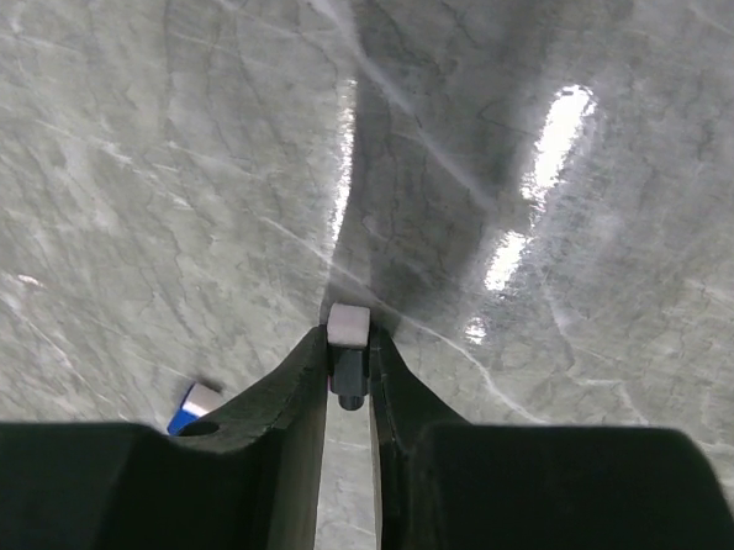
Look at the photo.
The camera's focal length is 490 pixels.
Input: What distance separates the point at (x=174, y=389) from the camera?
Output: About 19.5 cm.
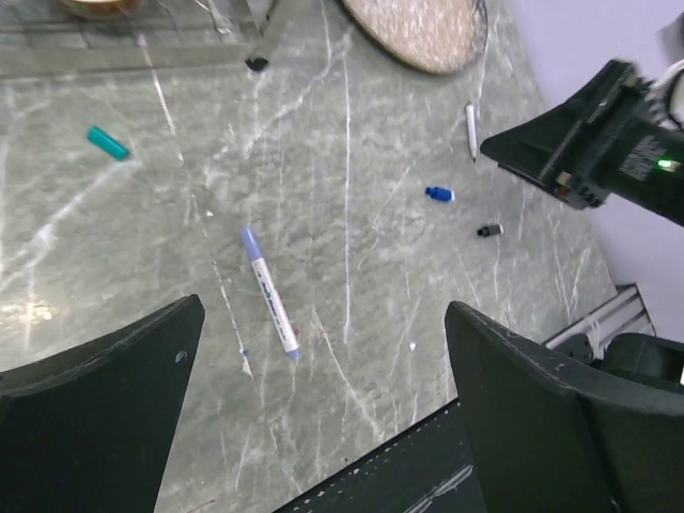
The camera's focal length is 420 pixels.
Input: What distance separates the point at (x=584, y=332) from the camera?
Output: About 59.5 cm.
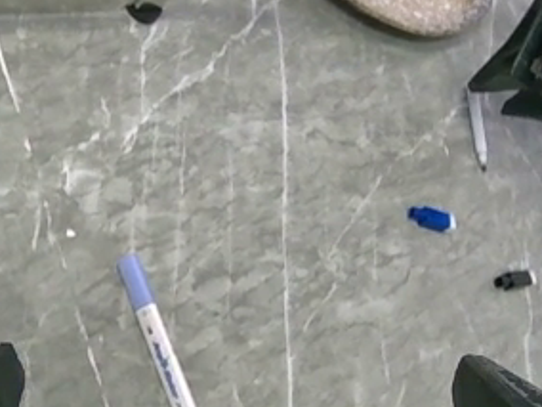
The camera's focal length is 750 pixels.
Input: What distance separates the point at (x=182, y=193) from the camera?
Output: About 46.1 cm.
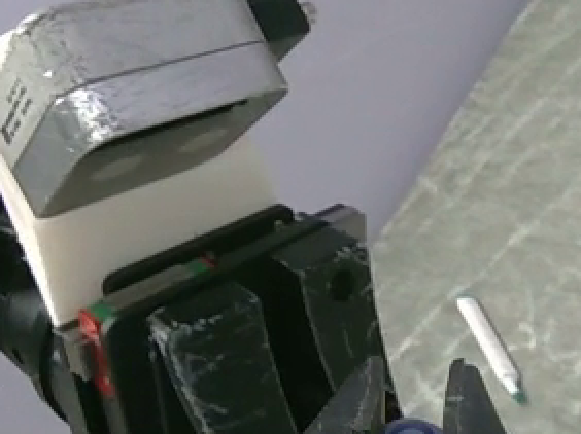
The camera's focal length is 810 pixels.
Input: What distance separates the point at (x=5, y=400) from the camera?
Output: About 69.3 cm.
